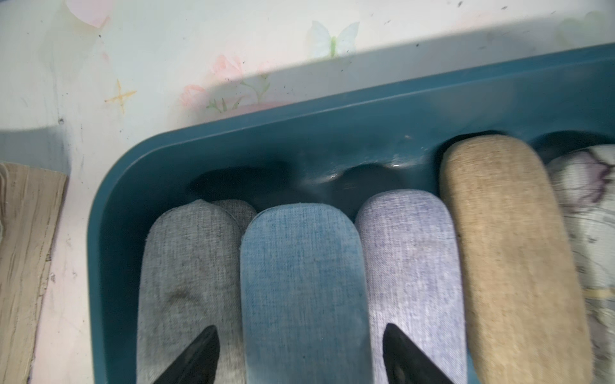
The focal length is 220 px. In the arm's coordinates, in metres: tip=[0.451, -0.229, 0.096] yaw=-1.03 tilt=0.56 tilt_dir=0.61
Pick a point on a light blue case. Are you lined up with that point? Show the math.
Light blue case: pixel (299, 266)
Spot straight below the gripper: (301, 326)
Gap right in the image ≈ 0.000 m
Gap up in the image ≈ 0.025 m
Image right, in the arm's axes = (cos(yaw), sin(yaw)) = (cos(-1.03), sin(-1.03)) = (0.515, -0.857)
Image up, in the arm's axes = (-sin(yaw), cos(yaw)) = (0.857, 0.515)
Move = gap right × image right + gap up × image up = 0.000 × (0.515, -0.857) + 0.025 × (0.857, 0.515) = (0.021, 0.013) m
Target = tip + move = (0.451, -0.229) + (0.021, 0.013) = (0.472, -0.216) m
Distance to move = √(0.021² + 0.013²) = 0.025 m
Lined up (within 0.02 m)? 0.025 ≥ 0.02, so no
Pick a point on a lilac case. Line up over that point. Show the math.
Lilac case: pixel (409, 259)
Spot straight below the gripper: (301, 326)
Gap right in the image ≈ 0.062 m
Gap up in the image ≈ 0.022 m
Image right, in the arm's axes = (cos(yaw), sin(yaw)) = (cos(-1.03), sin(-1.03)) = (0.515, -0.857)
Image up, in the arm's axes = (-sin(yaw), cos(yaw)) = (0.857, 0.515)
Move = gap right × image right + gap up × image up = 0.062 × (0.515, -0.857) + 0.022 × (0.857, 0.515) = (0.051, -0.042) m
Target = tip + move = (0.451, -0.229) + (0.051, -0.042) = (0.502, -0.271) m
Distance to move = √(0.051² + (-0.042)²) = 0.066 m
Lined up before the move (within 0.02 m)? 0.066 ≥ 0.02, so no
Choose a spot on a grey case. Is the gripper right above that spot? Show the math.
Grey case: pixel (190, 266)
Spot straight below the gripper: (301, 326)
Gap right in the image ≈ -0.057 m
Gap up in the image ≈ 0.022 m
Image right, in the arm's axes = (cos(yaw), sin(yaw)) = (cos(-1.03), sin(-1.03)) = (0.515, -0.857)
Image up, in the arm's axes = (-sin(yaw), cos(yaw)) = (0.857, 0.515)
Move = gap right × image right + gap up × image up = -0.057 × (0.515, -0.857) + 0.022 × (0.857, 0.515) = (-0.011, 0.060) m
Target = tip + move = (0.451, -0.229) + (-0.011, 0.060) = (0.440, -0.169) m
Distance to move = √((-0.011)² + 0.060²) = 0.061 m
Lined up (within 0.02 m)? 0.061 ≥ 0.02, so no
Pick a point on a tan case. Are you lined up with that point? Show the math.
Tan case: pixel (505, 249)
Spot straight below the gripper: (301, 326)
Gap right in the image ≈ 0.119 m
Gap up in the image ≈ 0.028 m
Image right, in the arm's axes = (cos(yaw), sin(yaw)) = (cos(-1.03), sin(-1.03)) = (0.515, -0.857)
Image up, in the arm's axes = (-sin(yaw), cos(yaw)) = (0.857, 0.515)
Move = gap right × image right + gap up × image up = 0.119 × (0.515, -0.857) + 0.028 × (0.857, 0.515) = (0.085, -0.088) m
Target = tip + move = (0.451, -0.229) + (0.085, -0.088) = (0.536, -0.317) m
Distance to move = √(0.085² + (-0.088)²) = 0.122 m
Lined up (within 0.02 m)? 0.122 ≥ 0.02, so no
